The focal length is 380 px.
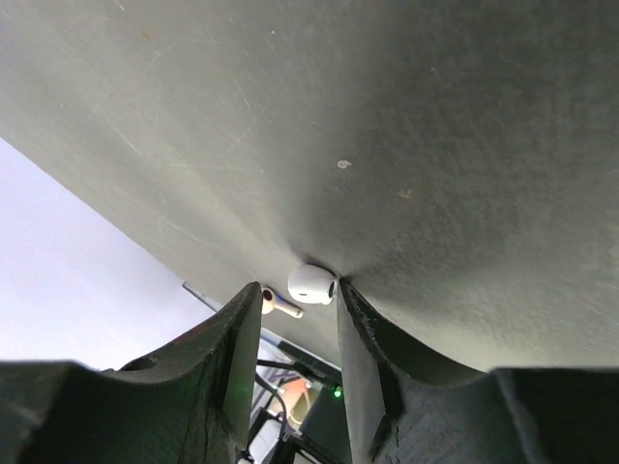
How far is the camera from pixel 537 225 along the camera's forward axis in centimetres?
6.4

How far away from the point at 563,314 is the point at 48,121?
23.3 centimetres

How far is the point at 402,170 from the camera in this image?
0.235 feet

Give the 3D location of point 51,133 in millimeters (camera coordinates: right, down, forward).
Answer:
(-149, -59, 217)

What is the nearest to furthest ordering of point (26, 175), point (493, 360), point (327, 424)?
point (493, 360) → point (327, 424) → point (26, 175)

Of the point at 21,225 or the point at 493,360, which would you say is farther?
the point at 21,225

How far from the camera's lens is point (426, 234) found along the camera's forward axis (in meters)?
0.086

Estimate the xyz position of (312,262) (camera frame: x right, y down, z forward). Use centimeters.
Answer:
(0.1, 1.1, 14.7)

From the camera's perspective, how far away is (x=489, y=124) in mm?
53

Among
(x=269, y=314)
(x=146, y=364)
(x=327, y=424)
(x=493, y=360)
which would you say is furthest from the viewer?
(x=327, y=424)

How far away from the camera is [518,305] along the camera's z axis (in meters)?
0.089

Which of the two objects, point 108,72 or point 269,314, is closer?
point 108,72

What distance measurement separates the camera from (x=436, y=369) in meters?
0.067

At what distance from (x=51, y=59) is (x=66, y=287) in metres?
0.411

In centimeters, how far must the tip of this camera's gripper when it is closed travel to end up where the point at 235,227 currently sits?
4.1

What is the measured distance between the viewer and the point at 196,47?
0.074m

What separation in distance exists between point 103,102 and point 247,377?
0.103m

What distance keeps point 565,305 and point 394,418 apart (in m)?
0.048

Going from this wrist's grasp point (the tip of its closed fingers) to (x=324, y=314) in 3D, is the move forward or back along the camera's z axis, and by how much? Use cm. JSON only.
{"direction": "forward", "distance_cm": 6.7}

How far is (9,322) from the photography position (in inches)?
16.48

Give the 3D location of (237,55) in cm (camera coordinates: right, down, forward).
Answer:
(-1.3, -3.3, 7.0)

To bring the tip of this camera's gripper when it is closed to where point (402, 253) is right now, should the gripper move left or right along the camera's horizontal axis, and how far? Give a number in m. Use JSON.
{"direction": "right", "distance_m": 0.028}

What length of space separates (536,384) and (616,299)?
5.0cm

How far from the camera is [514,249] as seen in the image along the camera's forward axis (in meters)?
0.073

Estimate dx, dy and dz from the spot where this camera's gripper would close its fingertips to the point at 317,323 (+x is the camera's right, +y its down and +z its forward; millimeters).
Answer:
(9, 37, 97)

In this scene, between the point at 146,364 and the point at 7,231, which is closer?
the point at 146,364
